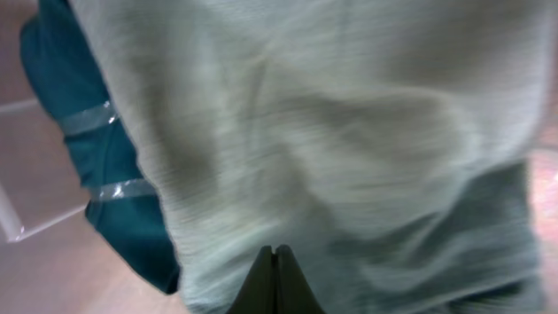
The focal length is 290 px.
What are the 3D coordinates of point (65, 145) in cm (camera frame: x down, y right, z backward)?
(-0.8, -16.3, -21.8)

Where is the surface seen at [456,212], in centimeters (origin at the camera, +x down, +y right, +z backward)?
(3.1, 9.9, -15.8)

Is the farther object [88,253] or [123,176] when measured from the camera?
[88,253]

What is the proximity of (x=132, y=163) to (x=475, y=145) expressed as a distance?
0.690 ft

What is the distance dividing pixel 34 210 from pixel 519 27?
1.038 feet

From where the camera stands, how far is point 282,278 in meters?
0.07

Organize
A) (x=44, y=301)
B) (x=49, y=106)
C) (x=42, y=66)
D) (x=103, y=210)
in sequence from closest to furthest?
1. (x=42, y=66)
2. (x=49, y=106)
3. (x=103, y=210)
4. (x=44, y=301)

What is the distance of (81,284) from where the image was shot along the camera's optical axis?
324 millimetres

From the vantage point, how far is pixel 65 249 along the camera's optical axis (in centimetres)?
31.4

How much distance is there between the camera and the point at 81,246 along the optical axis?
0.32 m

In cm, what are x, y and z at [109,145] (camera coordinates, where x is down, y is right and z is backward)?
(-0.8, -11.6, -19.5)

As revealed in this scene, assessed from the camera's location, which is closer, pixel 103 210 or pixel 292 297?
pixel 292 297

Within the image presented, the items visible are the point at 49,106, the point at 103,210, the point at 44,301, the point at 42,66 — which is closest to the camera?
the point at 42,66

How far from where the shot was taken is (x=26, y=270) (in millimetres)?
299

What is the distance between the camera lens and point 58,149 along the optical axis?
0.23 meters

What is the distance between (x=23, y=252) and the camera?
0.30m

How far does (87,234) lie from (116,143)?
18.7 centimetres

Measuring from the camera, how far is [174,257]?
0.22 m

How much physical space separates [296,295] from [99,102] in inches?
6.97

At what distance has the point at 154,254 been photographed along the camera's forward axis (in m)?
0.22

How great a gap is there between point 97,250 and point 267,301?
337 mm

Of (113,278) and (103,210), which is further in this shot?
(113,278)

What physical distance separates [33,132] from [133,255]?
121mm
